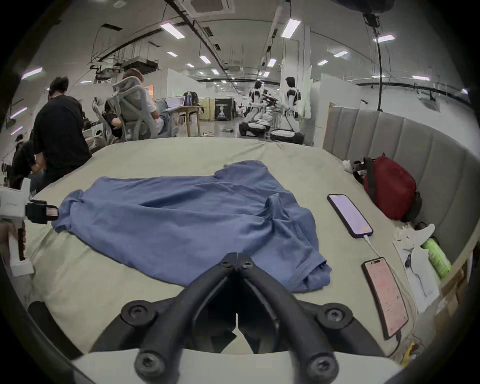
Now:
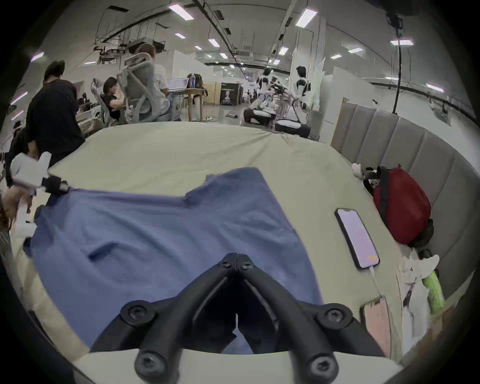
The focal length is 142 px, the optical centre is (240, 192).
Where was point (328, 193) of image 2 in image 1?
[320, 185]
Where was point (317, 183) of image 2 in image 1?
[310, 178]
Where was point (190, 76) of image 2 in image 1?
[186, 94]
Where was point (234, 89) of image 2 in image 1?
[227, 104]
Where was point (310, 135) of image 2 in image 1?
[305, 142]
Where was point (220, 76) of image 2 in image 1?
[213, 92]
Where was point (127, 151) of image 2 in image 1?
[139, 163]
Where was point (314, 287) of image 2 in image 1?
[316, 250]
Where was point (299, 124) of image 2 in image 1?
[293, 133]
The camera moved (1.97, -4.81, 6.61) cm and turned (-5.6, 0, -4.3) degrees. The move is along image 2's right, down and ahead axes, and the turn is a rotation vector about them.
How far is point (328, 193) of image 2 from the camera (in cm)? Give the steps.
Same point in image 1: (320, 185)
Lens distortion: too large to triangulate
Depth by eye ≈ 35.2 cm
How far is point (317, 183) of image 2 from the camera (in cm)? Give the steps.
Same point in image 1: (310, 178)
Lens distortion: too large to triangulate
Depth by eye ≈ 38.7 cm
